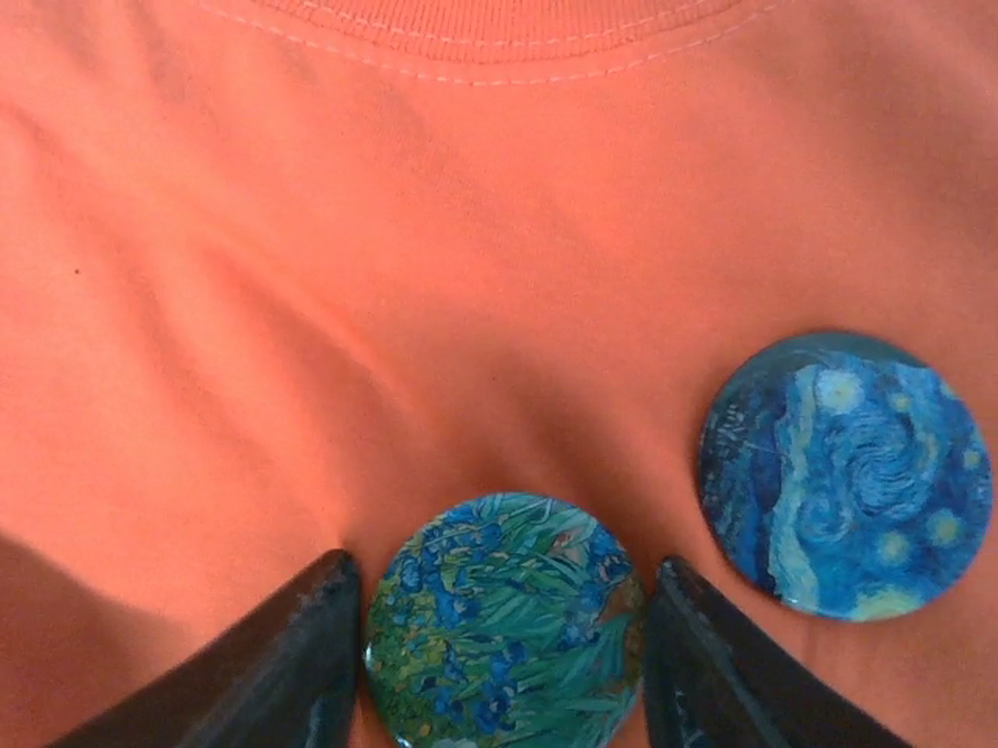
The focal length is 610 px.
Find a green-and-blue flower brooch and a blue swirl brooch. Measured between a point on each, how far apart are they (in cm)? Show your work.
Green-and-blue flower brooch: at (502, 625), depth ≈ 8.8 cm
Blue swirl brooch: at (842, 476), depth ≈ 9.2 cm
Offset in the image plane ≈ 5.6 cm
Depth offset = 9.2 - 8.8 = 0.4 cm
Total distance = √(offset in the image plane² + depth offset²) = √(5.6² + 0.4²) = 5.6 cm
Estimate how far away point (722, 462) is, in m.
0.09
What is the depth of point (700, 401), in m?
0.10
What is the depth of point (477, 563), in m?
0.09
